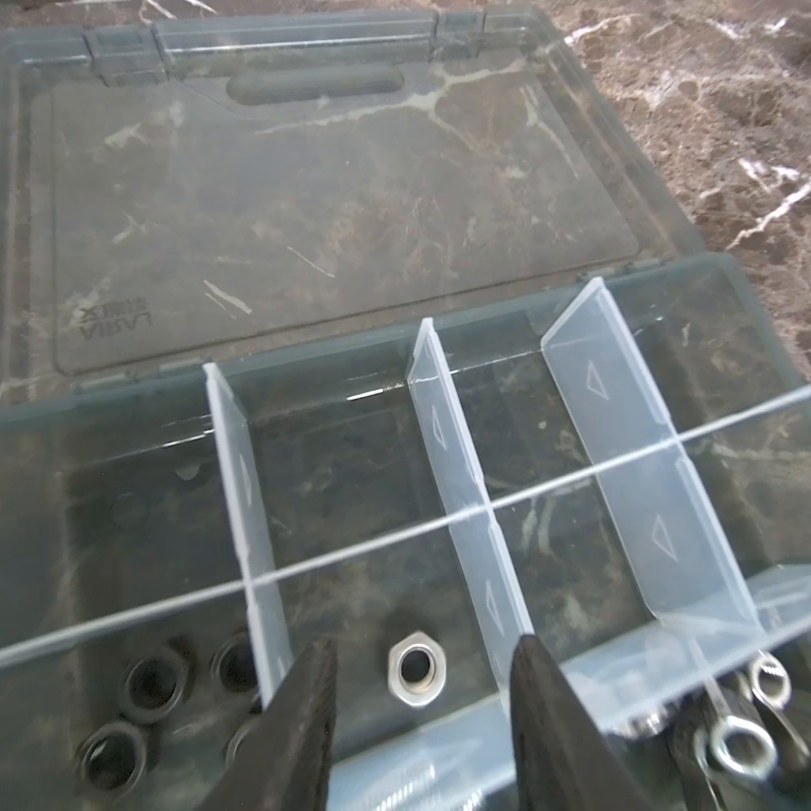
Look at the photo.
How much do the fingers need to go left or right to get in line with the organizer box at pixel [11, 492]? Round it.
13 centimetres to the left to line up with the organizer box at pixel [11, 492].
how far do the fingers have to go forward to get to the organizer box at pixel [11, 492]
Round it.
Still 6 centimetres.
